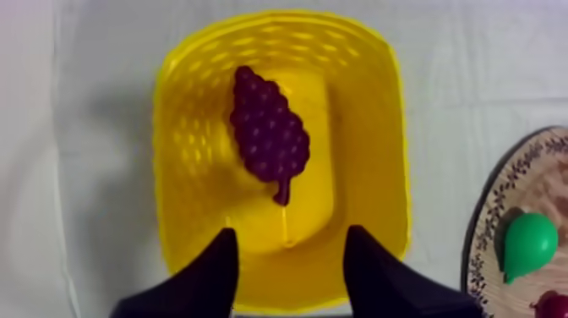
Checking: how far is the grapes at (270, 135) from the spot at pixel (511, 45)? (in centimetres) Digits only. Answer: 34.2
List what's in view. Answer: Purple grapes, yellow basket, patterned plate, green object, part of a red object, dark gripper fingers
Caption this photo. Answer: A toy bunch of purple grapes lies in a yellow basket, seen from above between two dark gripper fingers.
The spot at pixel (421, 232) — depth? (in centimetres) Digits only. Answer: 34.1
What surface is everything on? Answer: Everything is on a pale, whitish surface with faint creases.
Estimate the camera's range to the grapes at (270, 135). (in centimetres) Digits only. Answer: 29.2
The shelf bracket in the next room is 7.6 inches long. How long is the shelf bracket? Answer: 7.6 inches
